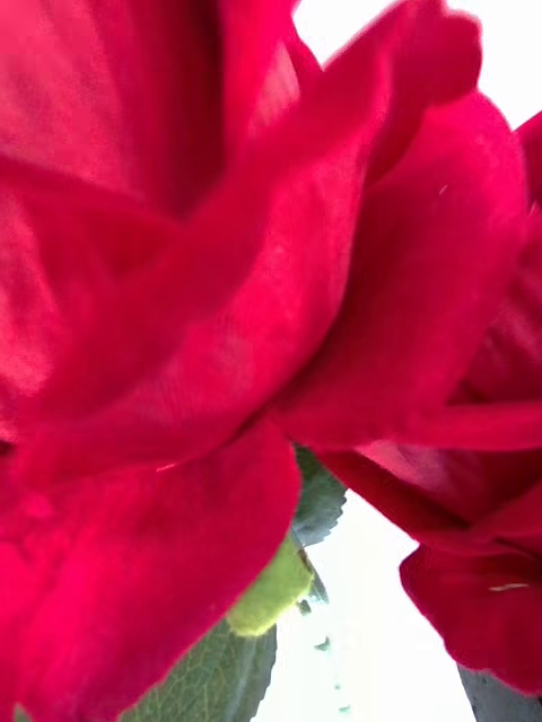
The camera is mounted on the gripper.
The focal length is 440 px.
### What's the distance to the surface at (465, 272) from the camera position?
3.9 centimeters

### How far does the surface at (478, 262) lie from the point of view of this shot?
3.9 centimeters

